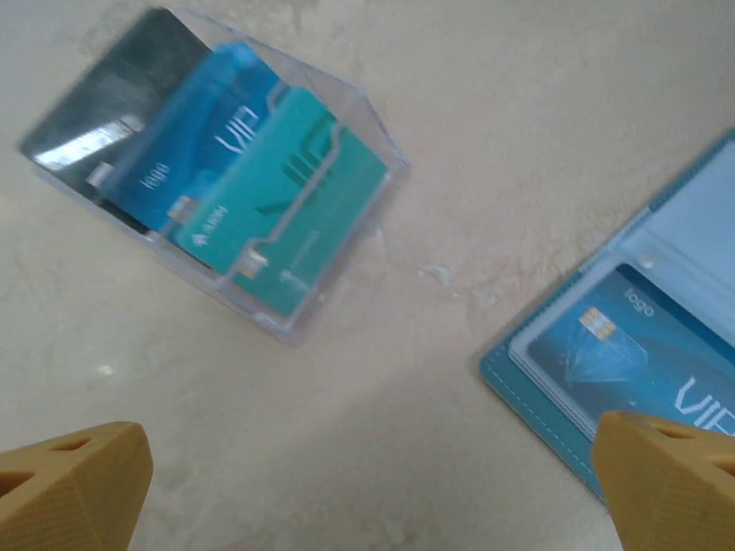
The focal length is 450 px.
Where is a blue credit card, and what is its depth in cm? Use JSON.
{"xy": [218, 111], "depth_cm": 19.2}
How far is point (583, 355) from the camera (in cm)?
16.5
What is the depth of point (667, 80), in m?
0.214
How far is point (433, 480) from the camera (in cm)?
16.7
